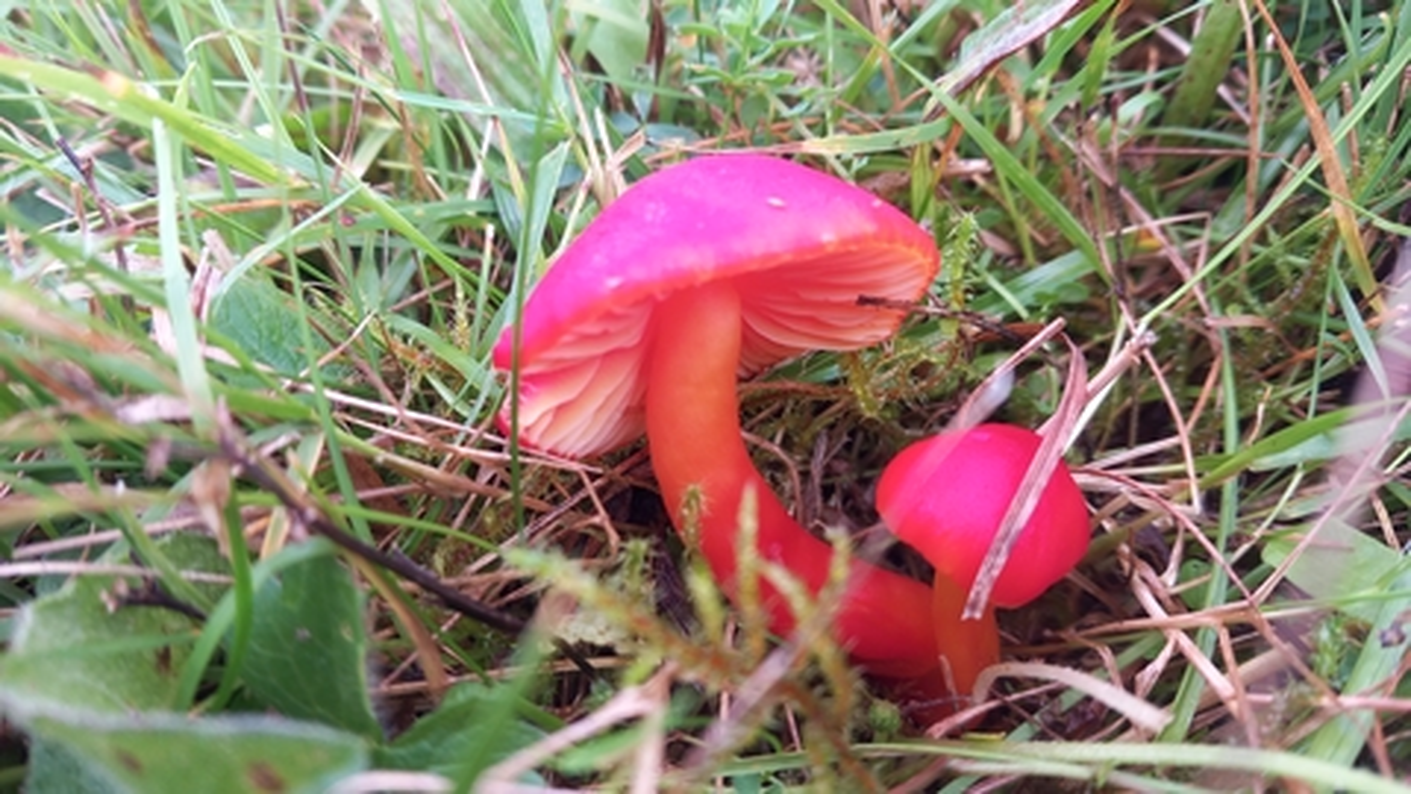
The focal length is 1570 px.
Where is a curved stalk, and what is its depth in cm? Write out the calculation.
Location: (730, 471)
Endpoints: (656, 313), (895, 674)
Apparent size = √((895 − 656)² + (674 − 313)²) = 433 px
Real size ≈ 4.9 cm
Distance from the camera = focal length × real size / apparent size = 1570 × 4.9 / 433 = 17.8 cm
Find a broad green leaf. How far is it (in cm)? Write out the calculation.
Location: (313, 648)
Endpoints: (295, 566), (327, 724)
Apparent size = √((327 − 295)² + (724 − 566)²) = 161 px
Real size ≈ 1.6 cm
Distance from the camera = focal length × real size / apparent size = 1570 × 1.6 / 161 = 15.6 cm
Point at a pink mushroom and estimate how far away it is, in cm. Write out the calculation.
Location: (718, 327)
Endpoints: (654, 174), (871, 669)
Apparent size = √((871 − 654)² + (669 − 174)²) = 540 px
Real size ≈ 5.9 cm
Distance from the camera = focal length × real size / apparent size = 1570 × 5.9 / 540 = 17.2 cm
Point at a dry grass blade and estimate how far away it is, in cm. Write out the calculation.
Location: (1033, 480)
Endpoints: (971, 619), (1083, 360)
Apparent size = √((1083 − 971)² + (619 − 360)²) = 282 px
Real size ≈ 3.1 cm
Distance from the camera = focal length × real size / apparent size = 1570 × 3.1 / 282 = 17.3 cm
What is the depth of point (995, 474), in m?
0.168
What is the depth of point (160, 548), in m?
0.160
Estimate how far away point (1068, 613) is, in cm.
19.7
